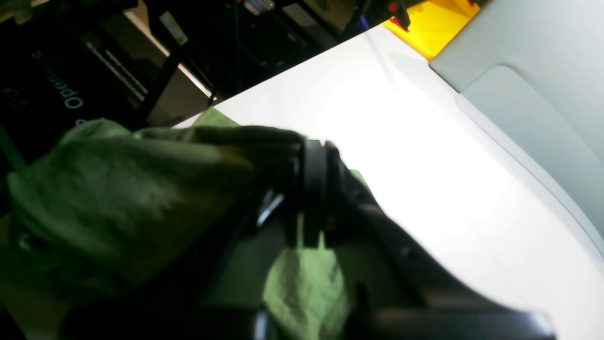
What's the z-distance of the table at (x=424, y=140) from the camera in cm? 47.6 cm.
camera to the surface at (x=300, y=118) distance pls
Report lengths in cm. 37.5 cm.
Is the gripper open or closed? The gripper looks closed, with its fingers together.
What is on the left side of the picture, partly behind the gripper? It is a crumpled piece of green cloth.
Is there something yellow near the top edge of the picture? Yes, there is.
Find the difference in distance from the camera, the surface at (x=484, y=289) versus the surface at (x=12, y=304). Report lengths in cm. 18.5 cm.
